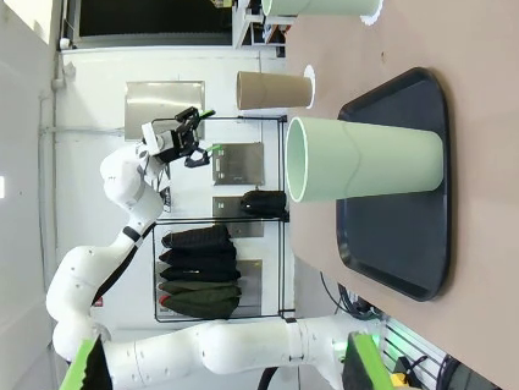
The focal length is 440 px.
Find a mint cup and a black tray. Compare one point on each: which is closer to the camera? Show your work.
Mint cup: at (338, 159), depth: about 39.8 cm
Black tray: at (392, 237), depth: about 55.2 cm
Depths: 39.8 < 55.2
Closer to the camera: mint cup
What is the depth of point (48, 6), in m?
3.84
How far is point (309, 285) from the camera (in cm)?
378.5
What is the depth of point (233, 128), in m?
4.37
